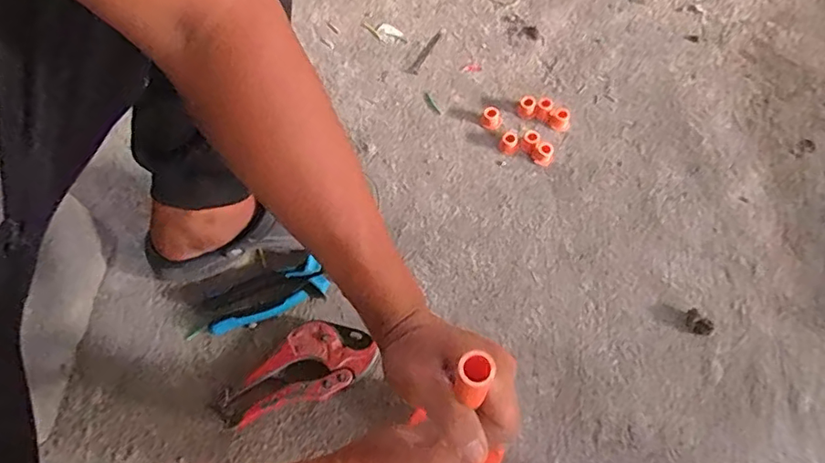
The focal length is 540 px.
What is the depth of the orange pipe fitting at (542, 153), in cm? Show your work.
Opposite edges: (543, 140), (543, 166)
Physical size across the line of sight ≈ 3.7 cm
Size in the image = 166 - 140 = 26 px
Distance from the camera = focal length × physical size / size in the image = 540 × 3.7 / 26 = 76.8 cm
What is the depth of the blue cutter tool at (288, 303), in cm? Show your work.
Opposite edges: (186, 338), (317, 261)
Physical size across the line of sight ≈ 18.8 cm
Size in the image = √((317 - 186)² + (338 - 261)²) = 152 px
Distance from the camera = focal length × physical size / size in the image = 540 × 18.8 / 152 = 66.8 cm
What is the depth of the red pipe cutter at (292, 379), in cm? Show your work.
Opposite edges: (219, 413), (369, 334)
Physical size across the line of sight ≈ 19.4 cm
Size in the image = √((369 - 219)² + (413 - 334)²) = 170 px
Distance from the camera = focal length × physical size / size in the image = 540 × 19.4 / 170 = 61.6 cm
